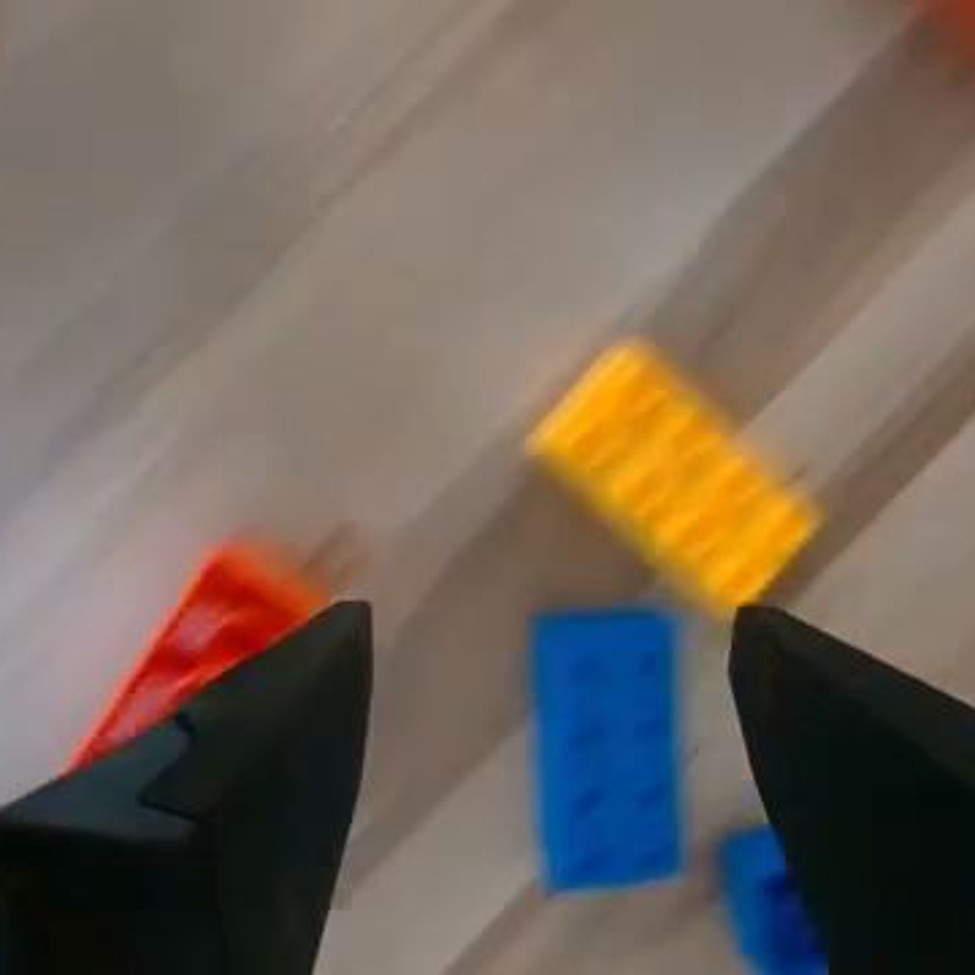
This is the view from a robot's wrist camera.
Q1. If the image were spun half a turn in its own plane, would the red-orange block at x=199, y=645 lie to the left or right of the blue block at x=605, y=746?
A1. Right

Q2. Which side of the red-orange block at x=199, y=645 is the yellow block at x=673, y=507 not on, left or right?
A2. Left

